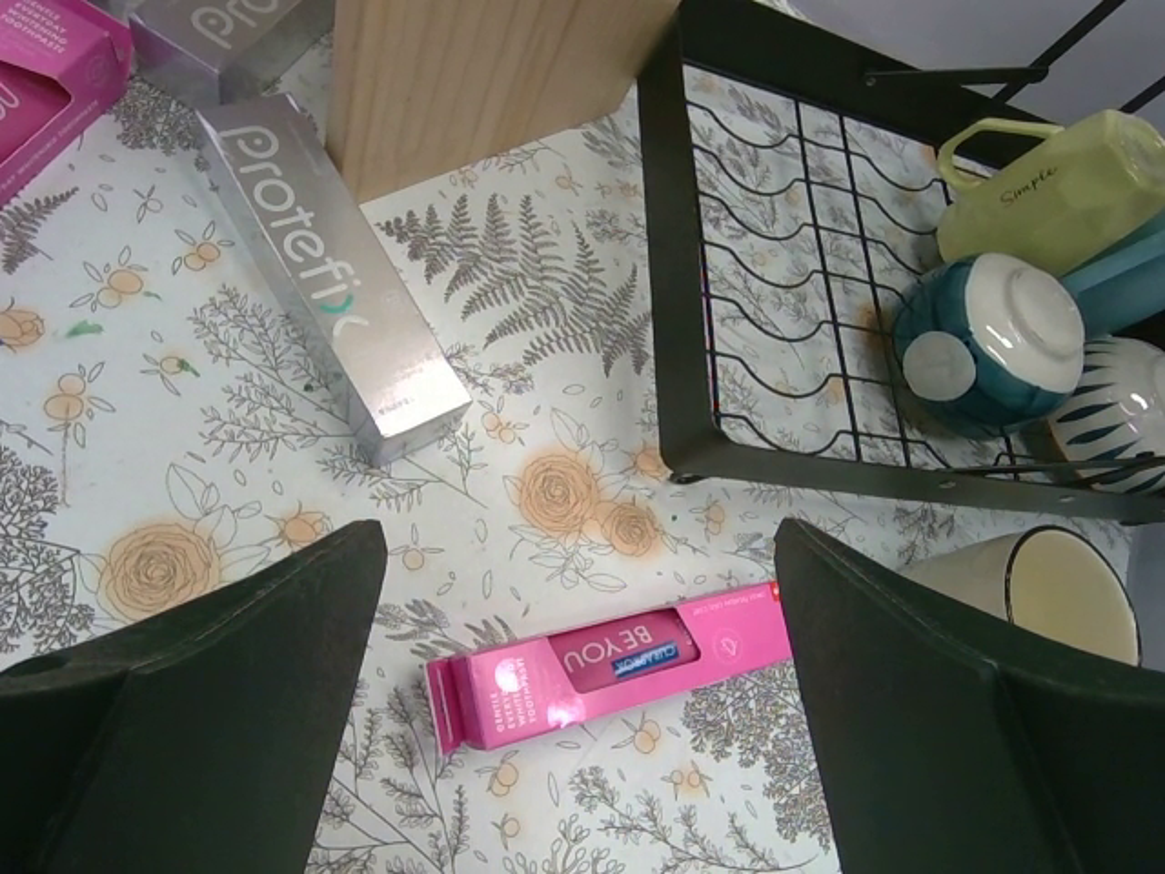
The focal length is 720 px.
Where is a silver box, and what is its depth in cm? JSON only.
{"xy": [314, 244], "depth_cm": 30.4}
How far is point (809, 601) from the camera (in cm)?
12.7
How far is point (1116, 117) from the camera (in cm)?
40.7
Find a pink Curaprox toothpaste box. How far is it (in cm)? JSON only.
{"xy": [506, 692], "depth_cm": 27.8}
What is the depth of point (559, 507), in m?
0.348
